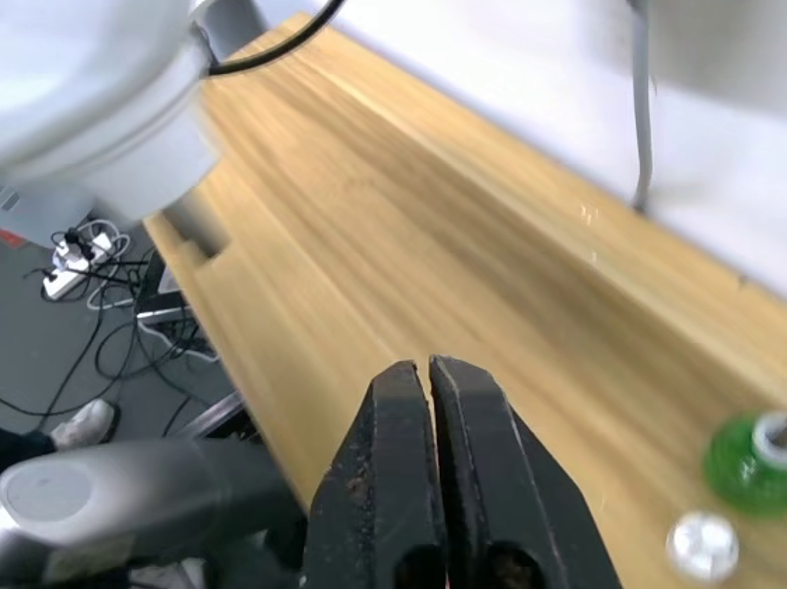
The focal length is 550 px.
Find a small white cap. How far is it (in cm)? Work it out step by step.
Pixel: (703, 540)
Edges: (693, 577), (714, 515)
Apparent span = sqrt((714 - 693)**2 + (577 - 515)**2) = 65 px
Real span ~ 3.1 cm
Distance = focal length * real span / apparent span = 550 * 3.1 / 65 = 26.2 cm
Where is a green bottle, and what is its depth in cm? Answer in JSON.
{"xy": [762, 459], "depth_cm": 25.1}
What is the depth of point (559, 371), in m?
0.33
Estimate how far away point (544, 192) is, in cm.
41.3
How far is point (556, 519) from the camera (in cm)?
6.3
